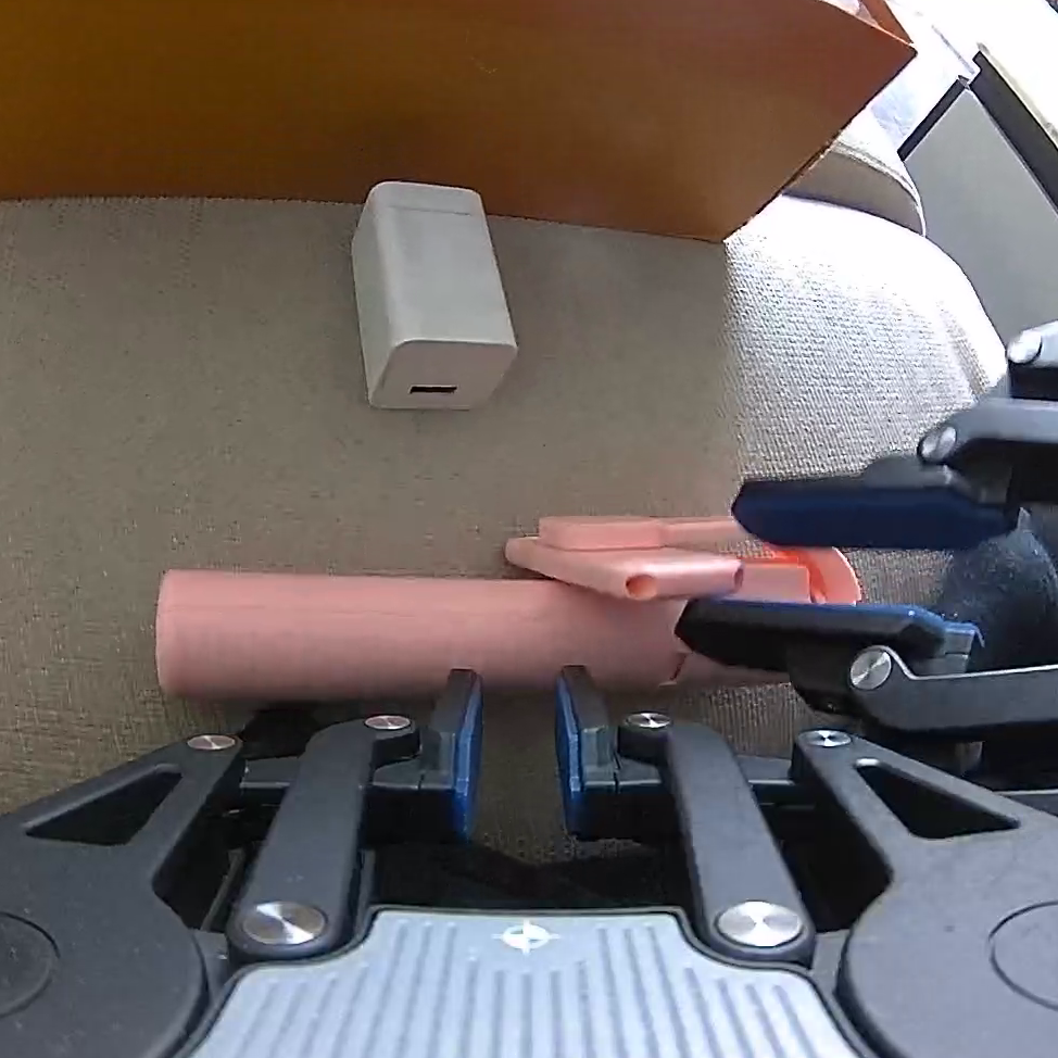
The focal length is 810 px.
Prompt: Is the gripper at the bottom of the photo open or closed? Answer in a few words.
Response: It is open.

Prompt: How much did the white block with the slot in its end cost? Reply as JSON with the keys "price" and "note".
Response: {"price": null, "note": "The price can't be told from the photo."}

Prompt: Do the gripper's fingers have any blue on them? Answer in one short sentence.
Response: Yes, the fingers have blue pads.

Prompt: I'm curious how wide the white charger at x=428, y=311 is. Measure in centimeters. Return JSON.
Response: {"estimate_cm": 4.0}

